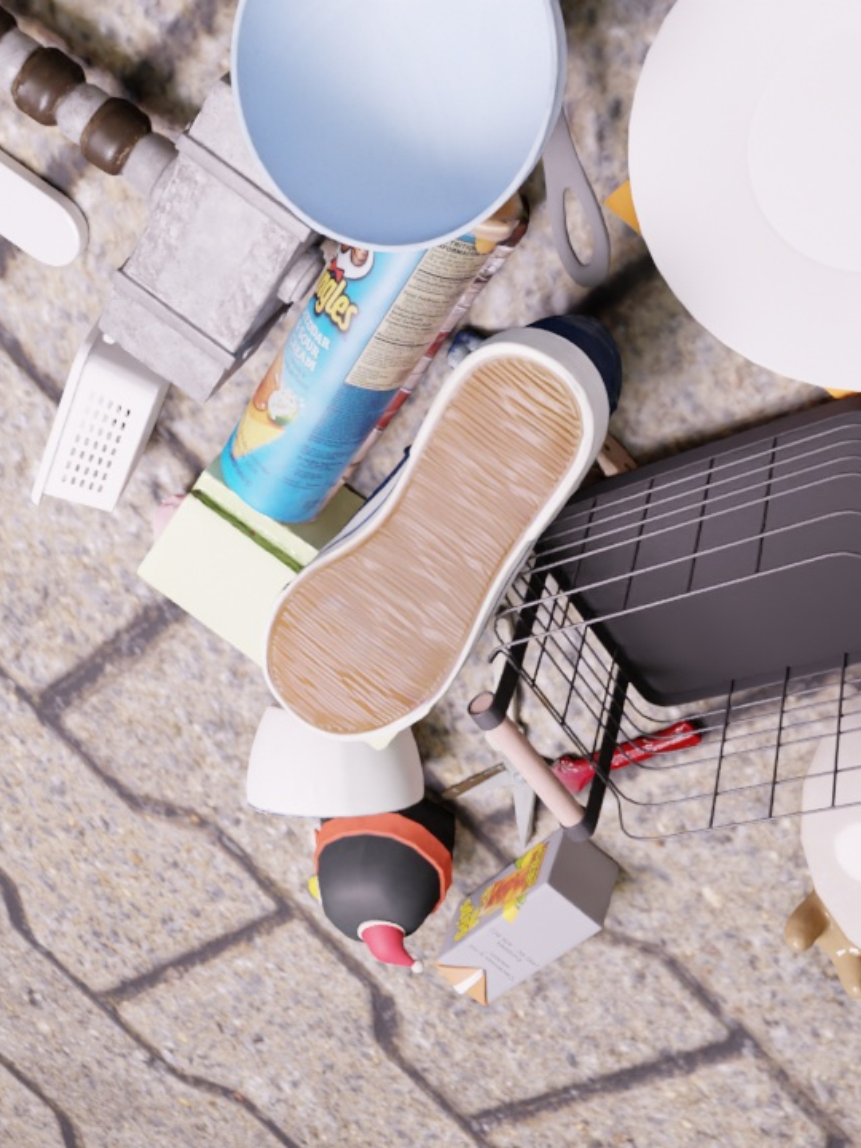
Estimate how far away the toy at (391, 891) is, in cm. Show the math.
Edges: (407, 807), (406, 967)
Actual size ≈ 10.9 cm
Size in pixels = sqrt((407 - 406)^2 + (967 - 807)^2) = 160 px
Focal length ≈ 1460 px
Depth = focal length * actual size / size in pixels = 1460 * 10.9 / 160 = 99.5 cm
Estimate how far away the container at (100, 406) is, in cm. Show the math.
Edges: (99, 327), (33, 502)
Actual size ≈ 11.3 cm
Size in pixels = sqrt((99 - 33)^2 + (502 - 327)^2) = 187 px
Depth = focal length * actual size / size in pixels = 1460 * 11.3 / 187 = 88.2 cm
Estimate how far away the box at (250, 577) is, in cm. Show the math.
Edges: (344, 485), (244, 655)
Actual size ≈ 11.7 cm
Size in pixels = sqrt((344 - 244)^2 + (655 - 485)^2) = 197 px
Depth = focal length * actual size / size in pixels = 1460 * 11.7 / 197 = 86.7 cm
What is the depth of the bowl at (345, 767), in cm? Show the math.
Edges: (248, 758), (424, 786)
Actual size ≈ 11.6 cm
Size in pixels = sqrt((424 - 248)^2 + (786 - 758)^2) = 178 px
Depth = focal length * actual size / size in pixels = 1460 * 11.6 / 178 = 95.1 cm
